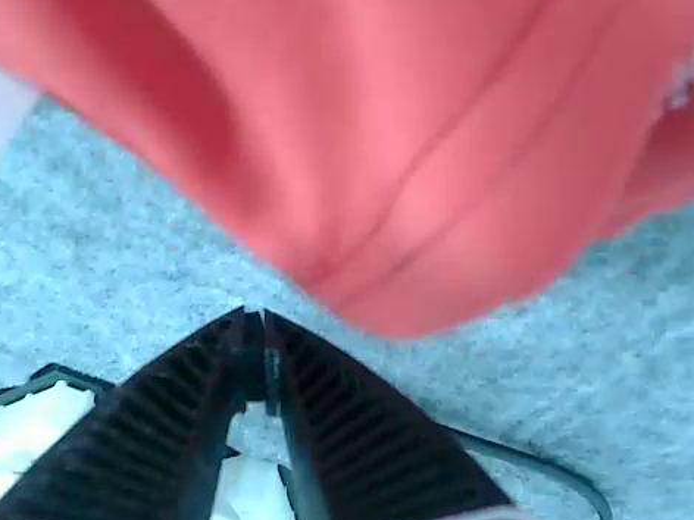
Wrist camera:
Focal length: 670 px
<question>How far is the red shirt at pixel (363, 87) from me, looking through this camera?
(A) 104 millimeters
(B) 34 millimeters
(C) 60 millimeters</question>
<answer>A</answer>
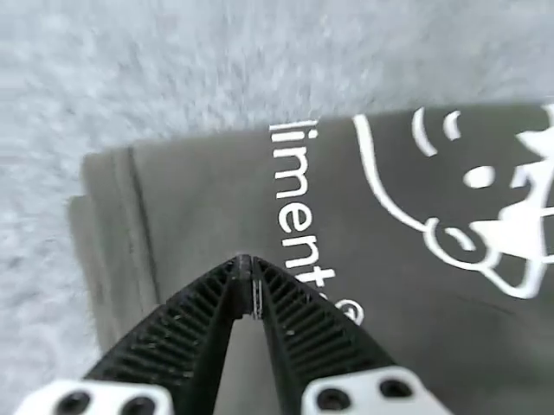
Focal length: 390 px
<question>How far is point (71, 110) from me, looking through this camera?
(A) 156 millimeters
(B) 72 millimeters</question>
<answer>A</answer>
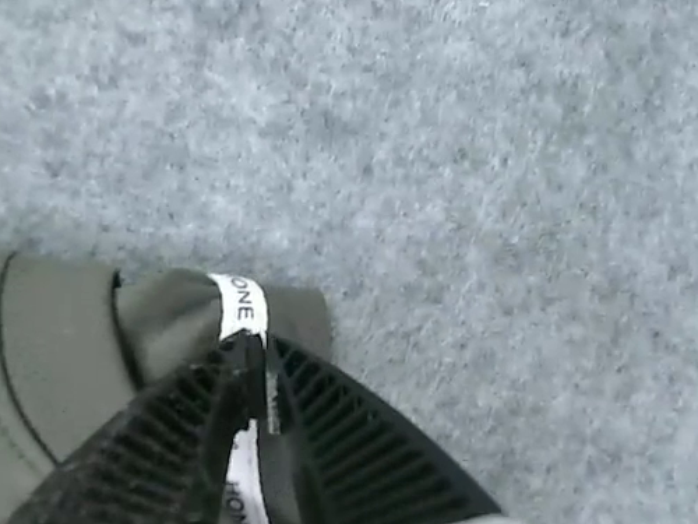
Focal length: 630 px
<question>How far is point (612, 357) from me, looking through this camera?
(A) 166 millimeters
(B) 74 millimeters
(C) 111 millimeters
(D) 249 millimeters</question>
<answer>A</answer>
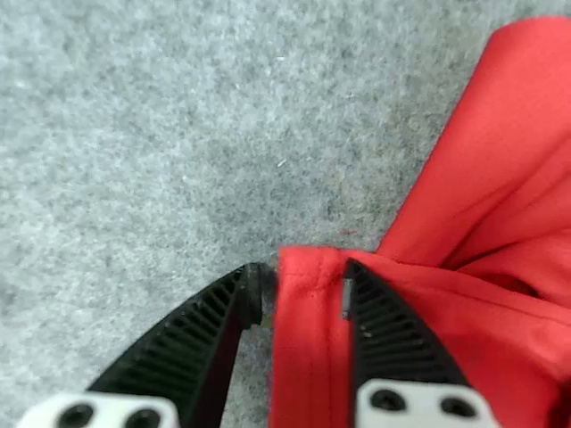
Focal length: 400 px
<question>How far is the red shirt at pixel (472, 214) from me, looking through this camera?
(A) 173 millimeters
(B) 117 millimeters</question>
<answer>B</answer>
